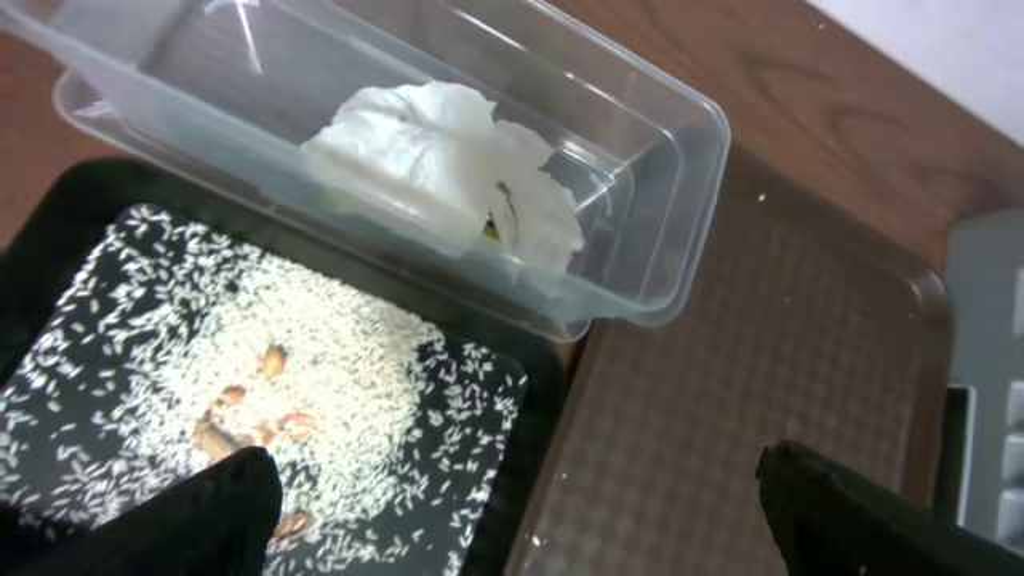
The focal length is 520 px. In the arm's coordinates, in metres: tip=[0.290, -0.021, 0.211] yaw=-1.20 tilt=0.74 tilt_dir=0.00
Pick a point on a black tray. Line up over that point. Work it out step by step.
Black tray: pixel (104, 184)
Going straight down, the gripper lands at: (393, 426)
Error right in the picture ≈ -0.154 m
Error up in the picture ≈ 0.121 m
Picture right, in the arm's axes = (cos(yaw), sin(yaw)) = (cos(-1.20), sin(-1.20)) = (0.362, -0.932)
Picture up, in the arm's axes = (-sin(yaw), cos(yaw)) = (0.932, 0.362)
Move = error right · picture right + error up · picture up = -0.154 · (0.362, -0.932) + 0.121 · (0.932, 0.362) = (0.057, 0.187) m
Goal = tip + move = (0.290, -0.021) + (0.057, 0.187) = (0.347, 0.166) m
Length of the move = √(0.057² + 0.187²) = 0.195 m
Lined up before moving (within 0.02 m)? 0.195 ≥ 0.02, so no
